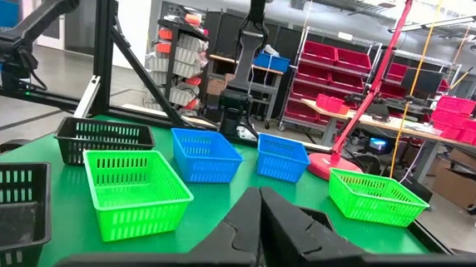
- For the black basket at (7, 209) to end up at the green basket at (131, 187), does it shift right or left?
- Right
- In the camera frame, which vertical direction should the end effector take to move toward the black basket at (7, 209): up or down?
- Down
